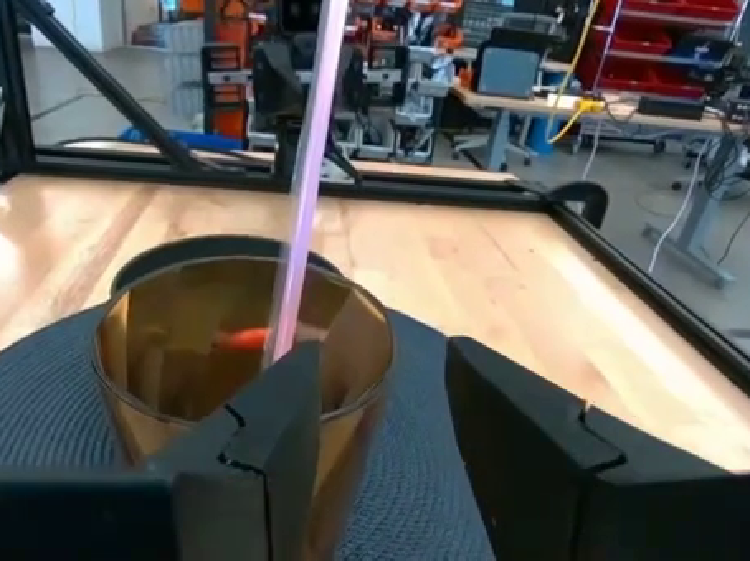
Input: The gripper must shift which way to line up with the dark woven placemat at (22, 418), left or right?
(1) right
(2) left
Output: (2)
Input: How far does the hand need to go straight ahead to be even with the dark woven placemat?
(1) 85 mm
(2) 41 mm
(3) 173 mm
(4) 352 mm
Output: (3)
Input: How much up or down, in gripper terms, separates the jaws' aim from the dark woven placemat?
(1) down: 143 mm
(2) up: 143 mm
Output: (1)
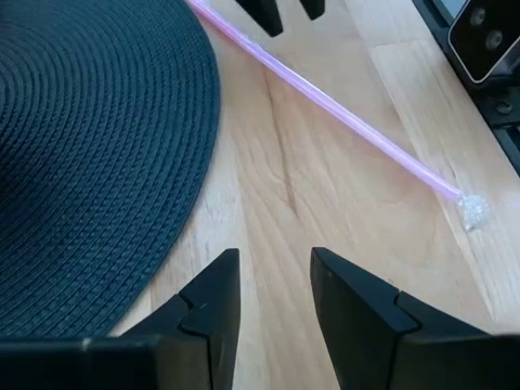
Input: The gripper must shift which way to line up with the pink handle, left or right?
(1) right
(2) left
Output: (1)
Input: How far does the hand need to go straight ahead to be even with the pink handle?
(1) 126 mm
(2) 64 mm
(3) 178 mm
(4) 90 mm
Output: (1)
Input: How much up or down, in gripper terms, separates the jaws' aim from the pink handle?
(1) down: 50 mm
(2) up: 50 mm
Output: (2)
